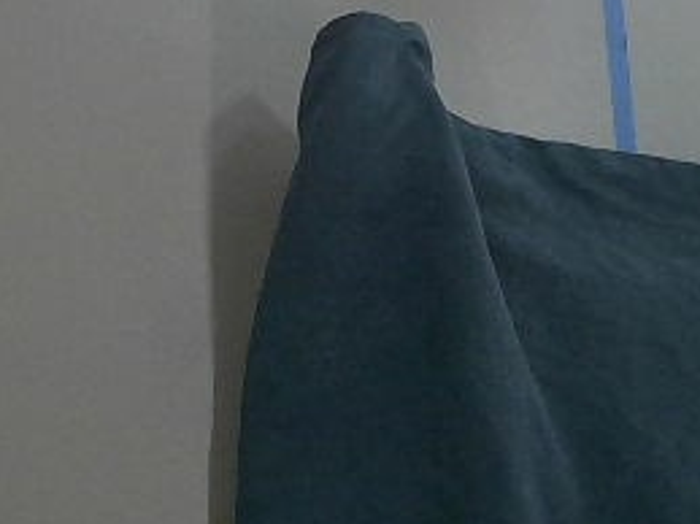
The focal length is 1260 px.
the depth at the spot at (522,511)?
393 millimetres.

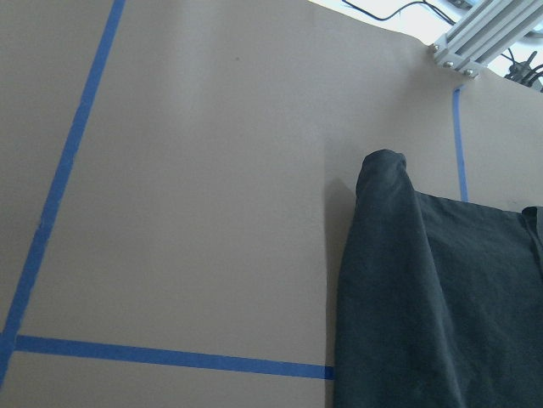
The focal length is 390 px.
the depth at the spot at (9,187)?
287 millimetres.

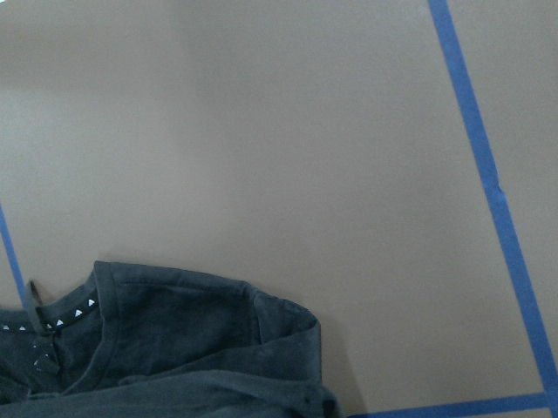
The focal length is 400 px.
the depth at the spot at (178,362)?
313 millimetres.

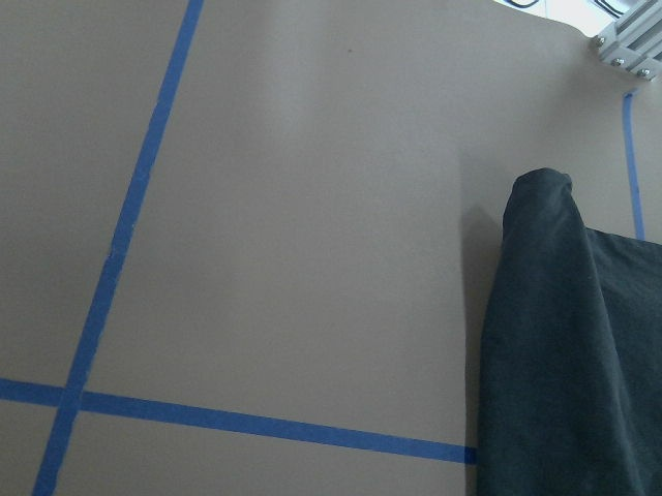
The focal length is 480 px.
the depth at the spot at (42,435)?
239 millimetres.

